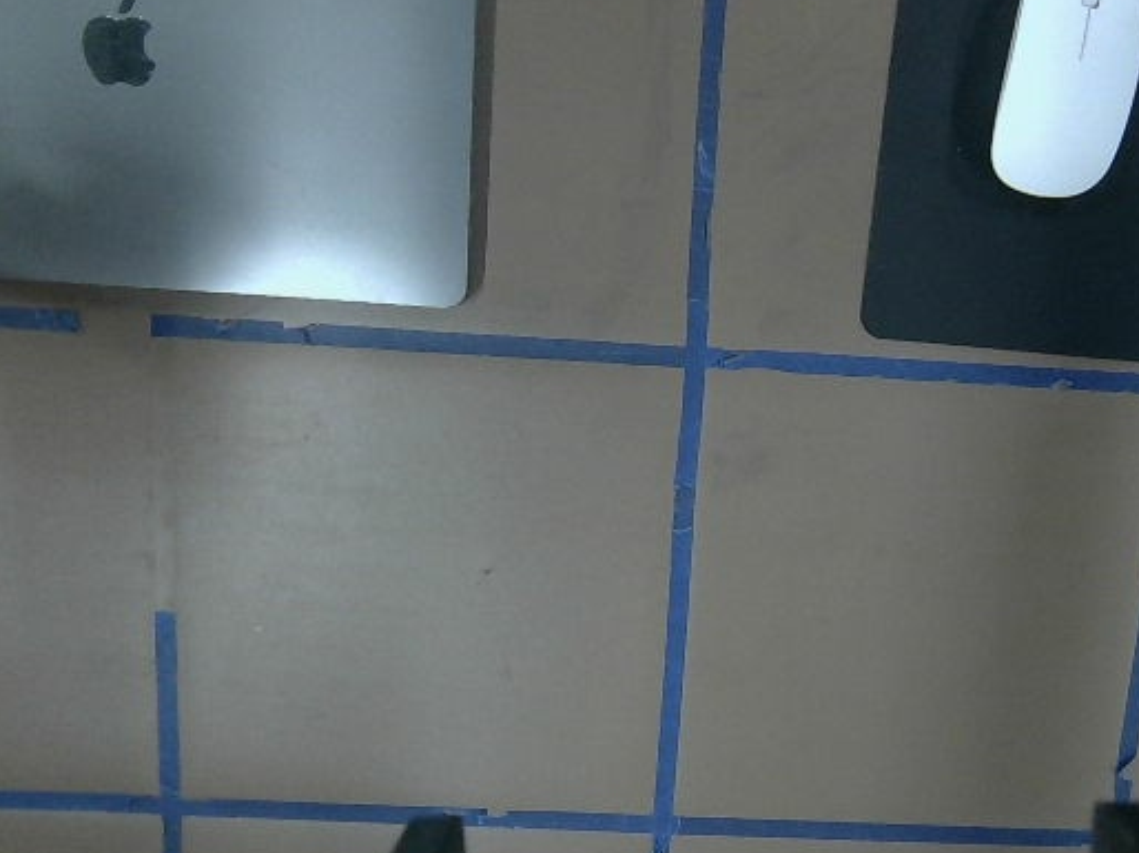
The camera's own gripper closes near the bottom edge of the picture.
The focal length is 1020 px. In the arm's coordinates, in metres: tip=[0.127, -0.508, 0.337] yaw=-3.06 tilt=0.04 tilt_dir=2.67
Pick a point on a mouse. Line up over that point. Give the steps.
Mouse: at (1082, 12)
Spot straight below the gripper: (699, 501)
Offset right in the image ≈ 0.168 m
Offset up in the image ≈ 0.216 m
Image right, in the arm's axes = (cos(yaw), sin(yaw)) = (cos(-3.06), sin(-3.06)) = (-0.997, -0.082)
Image up, in the arm's axes = (-sin(yaw), cos(yaw)) = (0.082, -0.997)
Move = offset right × image right + offset up × image up = 0.168 × (-0.997, -0.082) + 0.216 × (0.082, -0.997) = (-0.150, -0.229) m
New position = tip + move = (0.127, -0.508) + (-0.150, -0.229) = (-0.023, -0.737) m
Length of the move = √((-0.150)² + (-0.229)²) = 0.274 m
Lined up before the move (within 0.02 m)? 0.274 ≥ 0.02, so no
